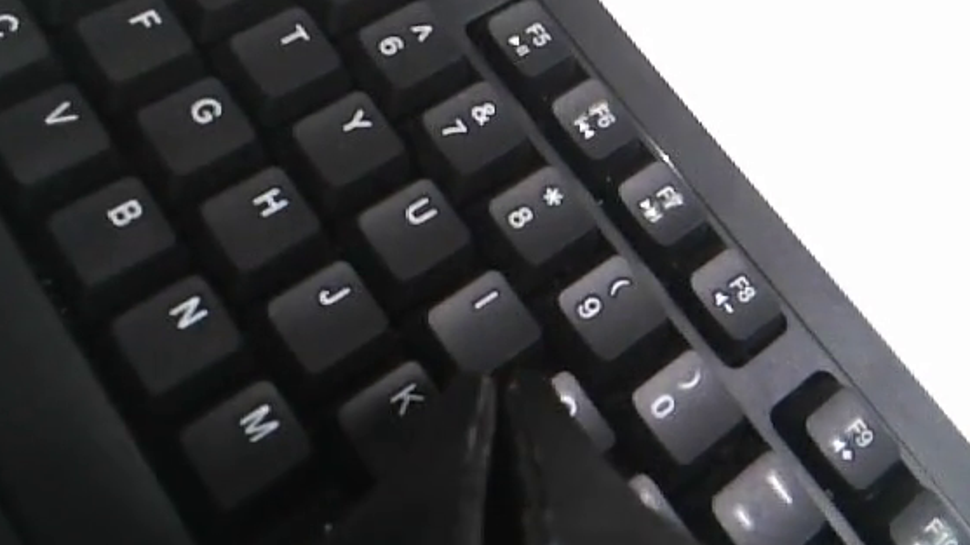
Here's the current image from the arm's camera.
(1) Vertically, in the tool's frame, how far is it from the tool tip's line to the keyboard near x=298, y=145? (in inches) Use signs: + is up.
Solution: 1.5
(2) Along the direction of approach, how far does the keyboard lie ahead of the tips? (in inches)
Solution: 1.4
(3) Which way to the keyboard from the tool tip, left or right?
Solution: left
